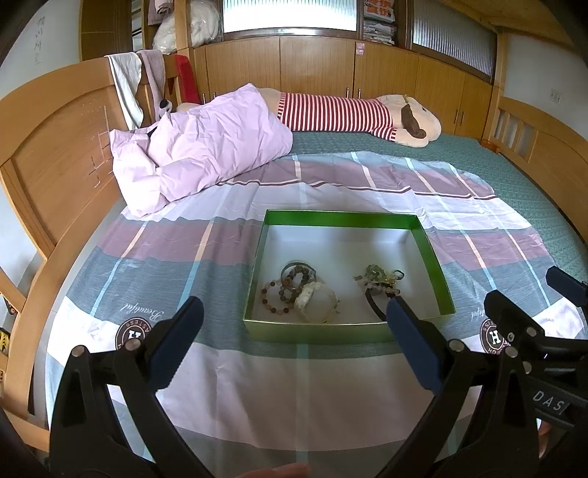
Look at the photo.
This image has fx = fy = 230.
1. Would point (477, 211) be more than 40 inches from the camera in this shot?
a. No b. Yes
a
2. What distance is point (328, 321) from the camera at?
a. 24.9 inches b. 50.8 inches c. 6.0 inches d. 12.2 inches
d
3. I'm trying to figure out if point (282, 227) or point (224, 147) is closer to the camera. Which?
a. point (282, 227) b. point (224, 147)
a
